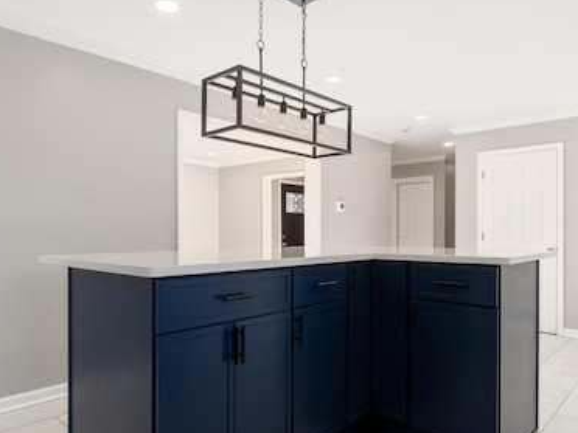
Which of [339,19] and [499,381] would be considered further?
[339,19]

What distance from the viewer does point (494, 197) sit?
513 cm

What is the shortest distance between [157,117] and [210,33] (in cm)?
81

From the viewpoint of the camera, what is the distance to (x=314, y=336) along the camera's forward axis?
72.2 inches

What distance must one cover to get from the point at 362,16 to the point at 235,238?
5.43 metres

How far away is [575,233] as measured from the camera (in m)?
4.56

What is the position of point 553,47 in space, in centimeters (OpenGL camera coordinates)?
(185, 118, -315)

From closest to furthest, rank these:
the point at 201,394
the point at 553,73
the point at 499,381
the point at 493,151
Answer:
the point at 201,394
the point at 499,381
the point at 553,73
the point at 493,151

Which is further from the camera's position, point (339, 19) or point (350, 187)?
point (350, 187)

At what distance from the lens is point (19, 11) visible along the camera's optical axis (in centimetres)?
259

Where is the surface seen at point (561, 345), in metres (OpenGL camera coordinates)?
(2.62, -1.25, -4.20)

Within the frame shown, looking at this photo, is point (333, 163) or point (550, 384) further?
point (333, 163)

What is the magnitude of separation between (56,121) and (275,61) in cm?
162

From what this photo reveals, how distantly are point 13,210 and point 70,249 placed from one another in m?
0.41

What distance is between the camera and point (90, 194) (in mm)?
2980

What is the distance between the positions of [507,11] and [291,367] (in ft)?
7.85

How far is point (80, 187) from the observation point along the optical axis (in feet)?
9.60

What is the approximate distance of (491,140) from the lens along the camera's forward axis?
5.23 meters

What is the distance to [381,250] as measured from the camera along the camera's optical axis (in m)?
2.31

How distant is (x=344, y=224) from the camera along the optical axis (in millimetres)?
5454

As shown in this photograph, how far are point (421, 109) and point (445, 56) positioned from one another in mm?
1425

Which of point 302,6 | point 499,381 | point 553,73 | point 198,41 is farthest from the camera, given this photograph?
point 553,73

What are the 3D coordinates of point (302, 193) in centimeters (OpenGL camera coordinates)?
(22, 39, -761)
